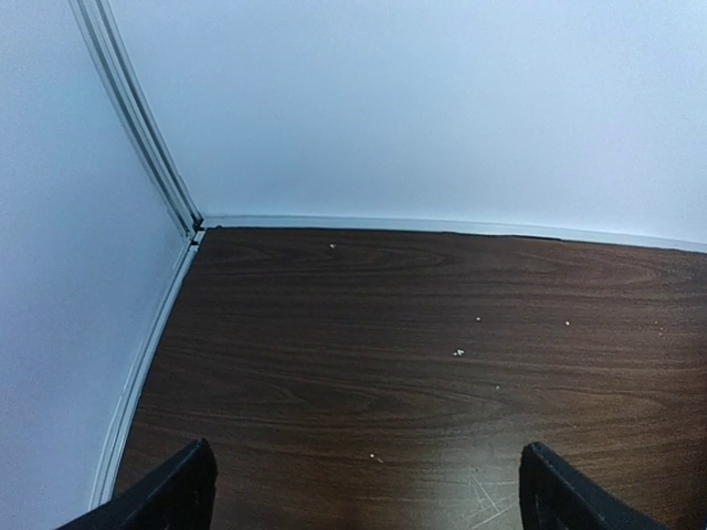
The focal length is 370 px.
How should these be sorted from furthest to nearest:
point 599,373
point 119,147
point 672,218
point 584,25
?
point 672,218
point 119,147
point 599,373
point 584,25

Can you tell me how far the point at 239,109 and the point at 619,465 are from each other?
0.586 meters

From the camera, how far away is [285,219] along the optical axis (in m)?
0.523

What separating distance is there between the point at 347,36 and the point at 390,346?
1.084ft

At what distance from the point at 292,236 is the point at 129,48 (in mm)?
338

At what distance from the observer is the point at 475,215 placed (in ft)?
1.628

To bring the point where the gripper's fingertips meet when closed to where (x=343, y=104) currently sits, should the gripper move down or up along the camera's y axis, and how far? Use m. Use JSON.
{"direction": "up", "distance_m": 0.248}

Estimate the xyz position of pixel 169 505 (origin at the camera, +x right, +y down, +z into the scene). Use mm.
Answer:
(-45, 53, 67)

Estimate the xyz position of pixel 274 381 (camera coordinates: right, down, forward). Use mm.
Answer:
(-94, 112, 376)

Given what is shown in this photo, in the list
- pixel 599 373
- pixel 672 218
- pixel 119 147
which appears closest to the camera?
pixel 599 373

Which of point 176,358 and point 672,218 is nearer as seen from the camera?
point 176,358

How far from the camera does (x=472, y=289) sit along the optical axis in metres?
0.429

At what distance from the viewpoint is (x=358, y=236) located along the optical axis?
0.491m

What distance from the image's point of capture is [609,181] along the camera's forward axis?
0.412 m

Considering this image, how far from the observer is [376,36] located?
0.325 metres

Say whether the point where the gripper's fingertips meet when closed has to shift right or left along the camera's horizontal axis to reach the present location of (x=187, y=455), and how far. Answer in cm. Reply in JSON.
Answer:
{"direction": "left", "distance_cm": 4.6}

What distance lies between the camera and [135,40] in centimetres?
32.7

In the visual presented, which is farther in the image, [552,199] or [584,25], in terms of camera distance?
[552,199]

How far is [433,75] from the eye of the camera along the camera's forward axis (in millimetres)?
352

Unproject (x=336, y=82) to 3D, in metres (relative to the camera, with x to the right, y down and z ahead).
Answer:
(-0.029, -0.213, 0.370)

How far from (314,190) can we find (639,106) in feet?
1.434

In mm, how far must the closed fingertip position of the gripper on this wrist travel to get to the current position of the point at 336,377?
289

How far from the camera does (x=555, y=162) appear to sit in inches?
16.13

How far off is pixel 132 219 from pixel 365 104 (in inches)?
13.27

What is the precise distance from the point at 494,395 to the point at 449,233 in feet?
0.739

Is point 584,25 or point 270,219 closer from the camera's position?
point 584,25

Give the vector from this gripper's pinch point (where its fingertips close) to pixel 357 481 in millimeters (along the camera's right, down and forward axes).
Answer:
(-6, 138, 216)
